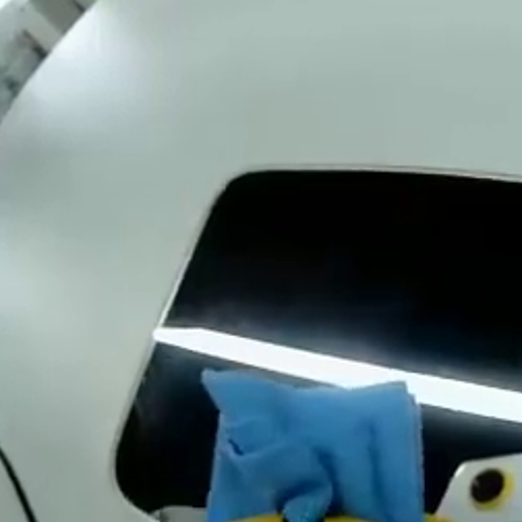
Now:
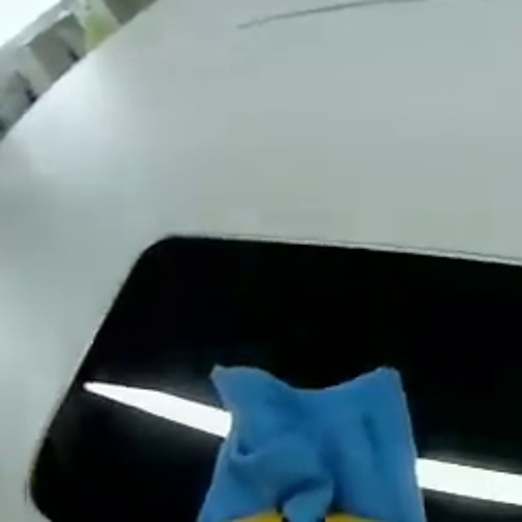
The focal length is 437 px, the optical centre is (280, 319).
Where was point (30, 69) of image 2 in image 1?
[35, 25]
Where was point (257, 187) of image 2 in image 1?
[336, 109]
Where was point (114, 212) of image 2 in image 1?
[166, 149]
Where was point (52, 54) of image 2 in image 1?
[57, 8]
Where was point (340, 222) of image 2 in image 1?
[443, 144]
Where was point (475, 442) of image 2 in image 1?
out of view
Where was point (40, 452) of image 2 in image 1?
[117, 429]
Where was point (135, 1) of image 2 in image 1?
out of view
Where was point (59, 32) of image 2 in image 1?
out of view
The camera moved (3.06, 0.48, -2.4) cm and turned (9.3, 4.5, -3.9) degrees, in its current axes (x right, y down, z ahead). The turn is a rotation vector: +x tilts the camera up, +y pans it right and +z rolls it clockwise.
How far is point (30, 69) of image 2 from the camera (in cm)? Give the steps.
Same point in image 1: (35, 25)
Lens distortion: too large to triangulate
Depth by eye ≈ 349.7 cm
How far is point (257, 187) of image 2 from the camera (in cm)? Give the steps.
Same point in image 1: (336, 109)
Lens distortion: too large to triangulate
Depth by eye ≈ 24.2 cm
